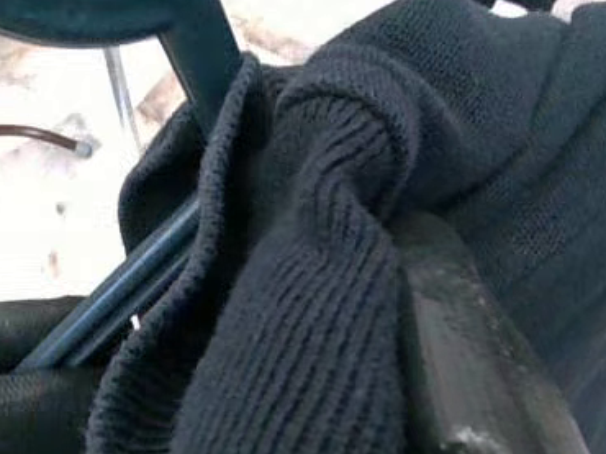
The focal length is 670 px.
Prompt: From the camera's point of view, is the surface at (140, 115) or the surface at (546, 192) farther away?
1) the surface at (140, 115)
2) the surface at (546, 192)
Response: 1

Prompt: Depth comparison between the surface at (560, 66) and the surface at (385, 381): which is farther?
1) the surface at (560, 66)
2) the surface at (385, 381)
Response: 1

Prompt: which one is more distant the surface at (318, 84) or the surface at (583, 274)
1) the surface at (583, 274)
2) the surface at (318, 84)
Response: 1

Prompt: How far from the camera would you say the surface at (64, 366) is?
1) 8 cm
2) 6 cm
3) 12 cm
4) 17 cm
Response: 1

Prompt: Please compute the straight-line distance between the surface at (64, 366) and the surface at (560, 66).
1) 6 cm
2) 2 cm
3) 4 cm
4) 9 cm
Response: 4

